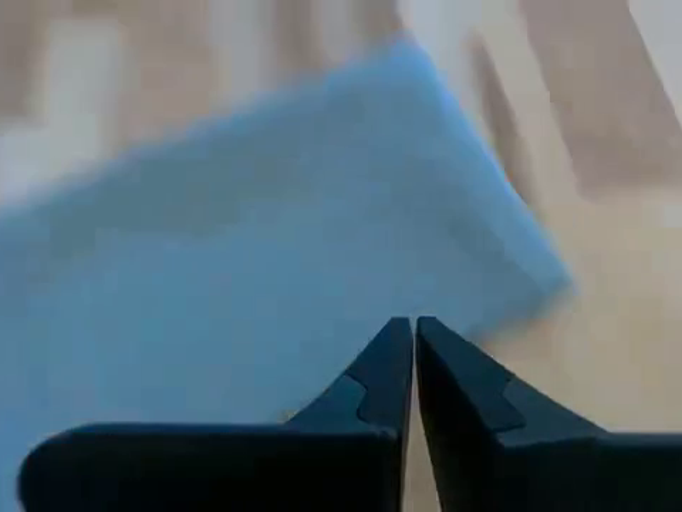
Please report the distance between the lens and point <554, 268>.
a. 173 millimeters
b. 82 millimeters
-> a
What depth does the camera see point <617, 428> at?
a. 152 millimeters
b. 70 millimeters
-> a
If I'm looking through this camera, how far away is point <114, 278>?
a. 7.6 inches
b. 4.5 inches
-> a
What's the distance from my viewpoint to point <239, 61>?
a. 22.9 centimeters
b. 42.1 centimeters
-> a
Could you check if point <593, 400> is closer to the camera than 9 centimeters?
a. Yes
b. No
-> b
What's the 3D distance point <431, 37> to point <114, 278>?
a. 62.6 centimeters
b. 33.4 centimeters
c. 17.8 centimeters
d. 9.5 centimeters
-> c
